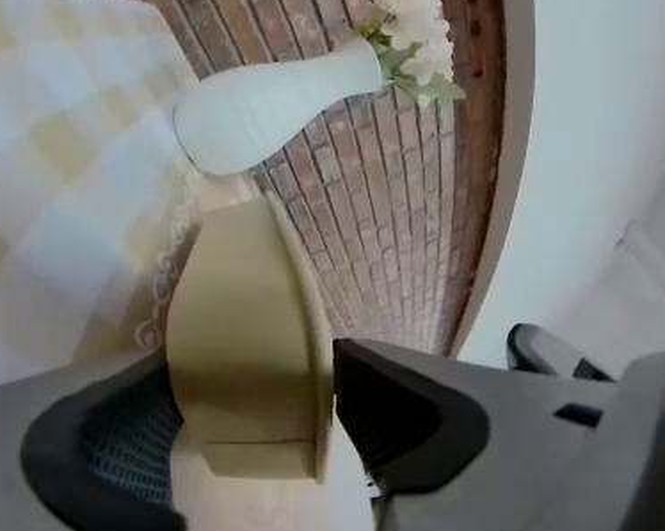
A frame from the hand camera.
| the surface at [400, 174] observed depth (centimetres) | 77.4 |
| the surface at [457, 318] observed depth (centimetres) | 180.6 |
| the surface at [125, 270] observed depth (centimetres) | 11.1 |
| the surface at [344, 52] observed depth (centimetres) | 20.9 |
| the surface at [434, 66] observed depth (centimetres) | 21.1 |
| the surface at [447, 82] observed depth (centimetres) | 22.6 |
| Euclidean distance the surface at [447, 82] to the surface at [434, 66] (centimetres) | 2.3 |
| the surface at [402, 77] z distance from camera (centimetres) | 22.7 |
